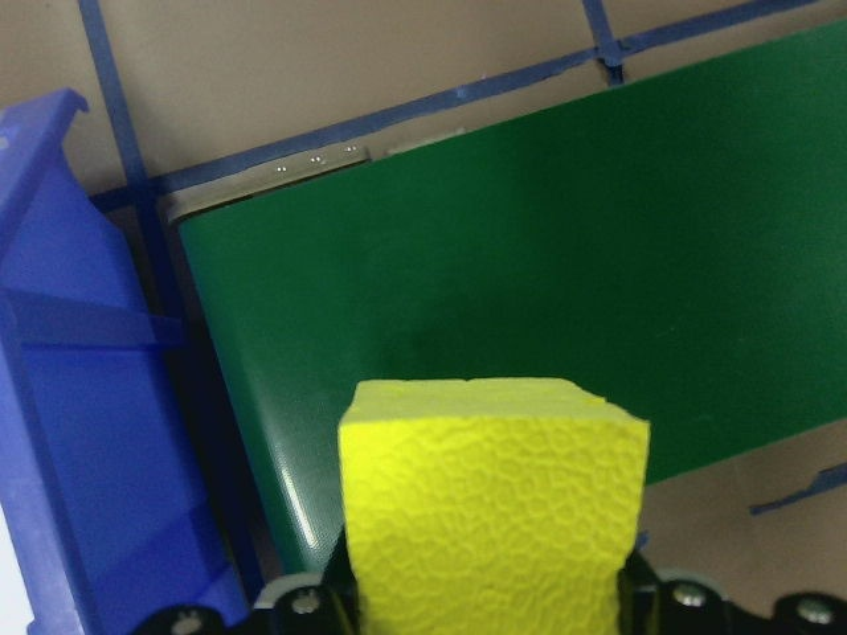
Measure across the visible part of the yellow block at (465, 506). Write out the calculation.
Actual size ≈ 6.0 cm
Edges: (344, 506), (638, 506)
Size in the image = 638 − 344 = 294 px
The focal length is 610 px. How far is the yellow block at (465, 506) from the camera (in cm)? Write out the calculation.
Depth = focal length × actual size ÷ size in the image = 610 × 6.0 ÷ 294 = 12.4 cm
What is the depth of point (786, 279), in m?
0.234
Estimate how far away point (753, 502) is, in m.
0.297
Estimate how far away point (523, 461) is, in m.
0.123
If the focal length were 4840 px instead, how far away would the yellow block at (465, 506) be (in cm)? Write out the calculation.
Depth = focal length × actual size ÷ size in the image = 4840 × 6.0 ÷ 294 = 98.8 cm
